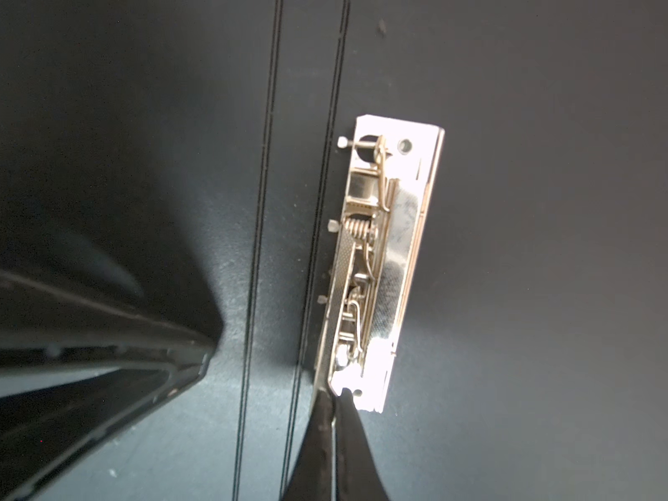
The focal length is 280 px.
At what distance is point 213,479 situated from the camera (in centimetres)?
11.8

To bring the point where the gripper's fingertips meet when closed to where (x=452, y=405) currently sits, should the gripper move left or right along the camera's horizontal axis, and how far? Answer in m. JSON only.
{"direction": "right", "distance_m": 0.050}

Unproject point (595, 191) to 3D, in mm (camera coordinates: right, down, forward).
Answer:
(89, -19, 97)

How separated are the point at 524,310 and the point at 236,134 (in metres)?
0.117

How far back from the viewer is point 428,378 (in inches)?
4.37

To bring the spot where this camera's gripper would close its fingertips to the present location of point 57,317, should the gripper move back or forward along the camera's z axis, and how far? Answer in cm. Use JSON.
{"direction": "back", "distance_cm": 3.5}

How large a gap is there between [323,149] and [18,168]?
9.7cm

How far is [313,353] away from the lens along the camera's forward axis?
0.106 m

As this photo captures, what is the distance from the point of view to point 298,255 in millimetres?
97

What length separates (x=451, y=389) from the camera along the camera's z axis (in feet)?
0.369

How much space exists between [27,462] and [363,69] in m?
0.130

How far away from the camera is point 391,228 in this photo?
0.093 metres

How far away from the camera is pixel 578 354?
0.365 ft

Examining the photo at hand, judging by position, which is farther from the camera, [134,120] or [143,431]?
[143,431]

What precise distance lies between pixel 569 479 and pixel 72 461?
0.184 meters

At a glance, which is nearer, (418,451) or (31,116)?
(31,116)

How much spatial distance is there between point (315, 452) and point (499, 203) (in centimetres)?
9.0

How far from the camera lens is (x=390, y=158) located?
90mm

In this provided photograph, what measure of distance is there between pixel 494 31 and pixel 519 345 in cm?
10.2

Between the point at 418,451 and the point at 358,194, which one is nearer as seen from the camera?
the point at 358,194

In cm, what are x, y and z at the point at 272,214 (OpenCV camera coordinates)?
(-2.1, -1.1, 9.4)

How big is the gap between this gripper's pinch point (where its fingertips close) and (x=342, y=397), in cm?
1.2

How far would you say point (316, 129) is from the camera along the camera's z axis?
88 millimetres

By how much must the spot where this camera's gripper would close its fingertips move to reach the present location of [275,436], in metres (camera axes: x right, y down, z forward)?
(-0.021, 0.021, 0.019)

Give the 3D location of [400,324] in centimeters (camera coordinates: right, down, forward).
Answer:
(2.4, 2.5, 10.4)
